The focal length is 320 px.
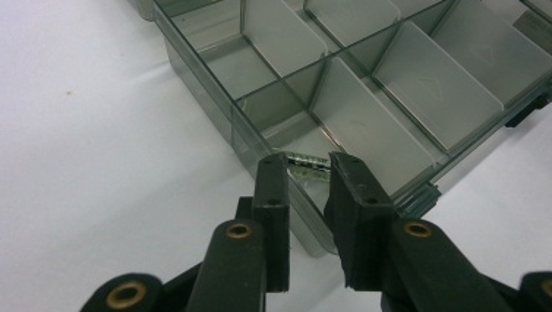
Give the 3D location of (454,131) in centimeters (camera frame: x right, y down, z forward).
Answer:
(9.1, -1.3, 16.0)

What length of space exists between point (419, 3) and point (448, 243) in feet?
0.575

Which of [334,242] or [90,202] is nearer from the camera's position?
[334,242]

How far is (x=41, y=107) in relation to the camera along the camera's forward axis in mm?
151

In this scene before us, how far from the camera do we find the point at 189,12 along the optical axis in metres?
0.155

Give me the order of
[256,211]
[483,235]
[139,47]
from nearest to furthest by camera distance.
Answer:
[256,211] → [483,235] → [139,47]

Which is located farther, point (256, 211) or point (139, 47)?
point (139, 47)

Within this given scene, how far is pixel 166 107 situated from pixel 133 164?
1.34 inches

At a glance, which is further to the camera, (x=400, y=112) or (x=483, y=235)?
(x=400, y=112)

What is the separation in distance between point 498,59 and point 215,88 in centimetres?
15.3

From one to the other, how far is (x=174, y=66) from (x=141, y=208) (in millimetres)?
77

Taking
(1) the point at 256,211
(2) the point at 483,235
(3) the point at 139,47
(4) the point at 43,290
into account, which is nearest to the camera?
(1) the point at 256,211

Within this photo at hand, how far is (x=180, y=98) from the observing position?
0.541 ft

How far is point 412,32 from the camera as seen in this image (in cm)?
15.1

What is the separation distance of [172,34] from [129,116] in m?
0.047

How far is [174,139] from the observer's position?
15.4 cm

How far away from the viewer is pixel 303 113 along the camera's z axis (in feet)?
0.551

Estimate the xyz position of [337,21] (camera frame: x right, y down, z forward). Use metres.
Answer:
(0.037, -0.080, 0.189)

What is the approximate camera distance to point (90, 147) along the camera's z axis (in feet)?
0.478

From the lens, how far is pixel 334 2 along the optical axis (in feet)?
0.602

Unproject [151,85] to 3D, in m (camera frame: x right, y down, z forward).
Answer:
(-0.065, -0.037, 0.166)

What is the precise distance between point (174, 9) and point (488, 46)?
165mm

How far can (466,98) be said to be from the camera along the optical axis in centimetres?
14.6
